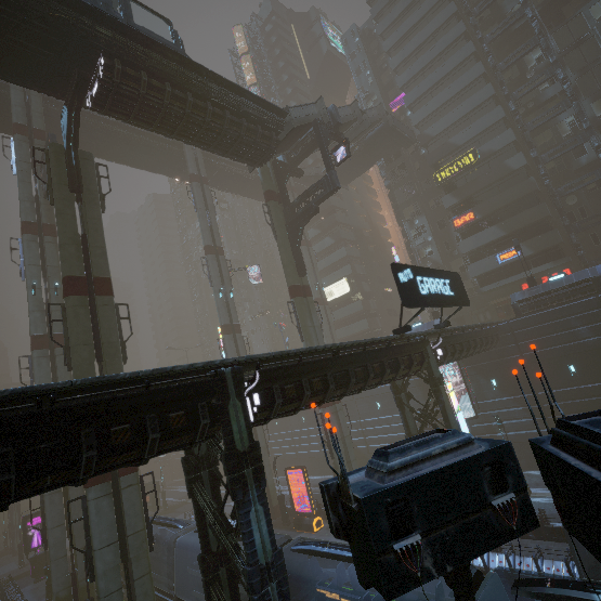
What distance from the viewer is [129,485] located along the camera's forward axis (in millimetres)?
16123

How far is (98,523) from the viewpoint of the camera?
585 inches

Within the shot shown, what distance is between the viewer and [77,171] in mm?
18948

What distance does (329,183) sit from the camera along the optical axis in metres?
27.2

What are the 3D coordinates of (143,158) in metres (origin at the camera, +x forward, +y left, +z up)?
(41.56, 18.43, 16.61)

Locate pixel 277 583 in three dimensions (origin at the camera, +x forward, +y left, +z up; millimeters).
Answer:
(9312, 620, -7790)

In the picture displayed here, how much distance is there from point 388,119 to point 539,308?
2661 centimetres

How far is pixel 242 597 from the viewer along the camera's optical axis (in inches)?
673

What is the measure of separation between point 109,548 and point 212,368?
11.2 metres

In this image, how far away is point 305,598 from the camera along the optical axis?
12588mm

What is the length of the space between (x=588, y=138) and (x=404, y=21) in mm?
28405

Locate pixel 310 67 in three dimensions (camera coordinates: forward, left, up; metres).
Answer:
(65.85, -1.87, 43.22)

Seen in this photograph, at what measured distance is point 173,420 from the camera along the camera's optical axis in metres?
8.67

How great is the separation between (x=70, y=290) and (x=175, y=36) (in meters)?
15.8

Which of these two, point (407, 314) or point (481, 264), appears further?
point (407, 314)

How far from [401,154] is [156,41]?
121ft

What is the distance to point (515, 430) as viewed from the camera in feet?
92.1

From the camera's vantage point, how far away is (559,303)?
27.2 metres

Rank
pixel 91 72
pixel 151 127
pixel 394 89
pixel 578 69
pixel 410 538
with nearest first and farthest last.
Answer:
pixel 410 538
pixel 91 72
pixel 151 127
pixel 578 69
pixel 394 89

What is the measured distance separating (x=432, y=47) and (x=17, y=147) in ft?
150

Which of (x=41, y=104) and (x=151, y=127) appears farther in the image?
(x=41, y=104)

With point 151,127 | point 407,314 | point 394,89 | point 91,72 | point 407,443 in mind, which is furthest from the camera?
point 407,314

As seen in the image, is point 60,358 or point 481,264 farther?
point 481,264
